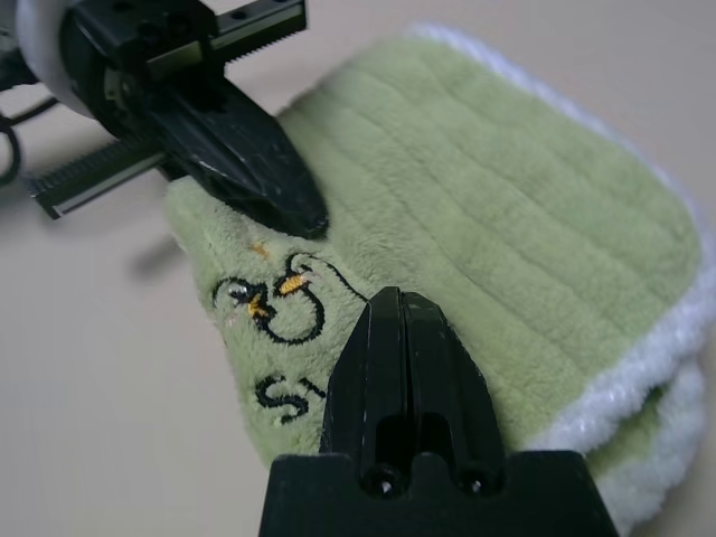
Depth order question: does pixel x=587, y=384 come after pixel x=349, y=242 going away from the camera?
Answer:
no
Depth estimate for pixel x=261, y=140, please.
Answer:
15.4 cm
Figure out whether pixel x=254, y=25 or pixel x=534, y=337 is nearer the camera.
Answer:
pixel x=534, y=337
